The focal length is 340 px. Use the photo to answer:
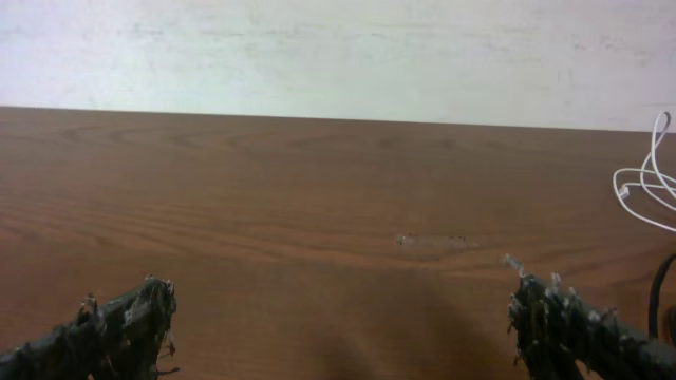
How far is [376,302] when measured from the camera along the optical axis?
283 millimetres

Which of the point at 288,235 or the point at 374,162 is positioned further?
the point at 374,162

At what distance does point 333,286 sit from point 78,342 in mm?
245

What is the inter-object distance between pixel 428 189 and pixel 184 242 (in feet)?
0.924

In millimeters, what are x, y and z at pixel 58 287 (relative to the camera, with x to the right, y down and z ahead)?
(-244, 88, 299)

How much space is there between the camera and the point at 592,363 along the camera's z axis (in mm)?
67

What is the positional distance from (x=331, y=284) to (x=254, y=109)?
42.1 centimetres

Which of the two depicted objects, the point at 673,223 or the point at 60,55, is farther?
the point at 60,55

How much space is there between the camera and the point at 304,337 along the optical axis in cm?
25.8

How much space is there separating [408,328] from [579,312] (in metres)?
0.209

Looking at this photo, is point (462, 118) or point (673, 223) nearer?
point (673, 223)

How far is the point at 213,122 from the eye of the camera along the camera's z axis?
1.954 feet

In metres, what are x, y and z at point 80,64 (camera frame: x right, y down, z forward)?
(-0.462, -0.225, 0.617)

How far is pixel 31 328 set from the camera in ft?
0.873

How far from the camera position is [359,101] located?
593mm

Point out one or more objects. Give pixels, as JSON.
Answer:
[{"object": "white cable", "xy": [646, 182]}]

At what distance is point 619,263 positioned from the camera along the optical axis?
0.315 meters

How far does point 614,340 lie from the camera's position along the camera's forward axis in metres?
0.062
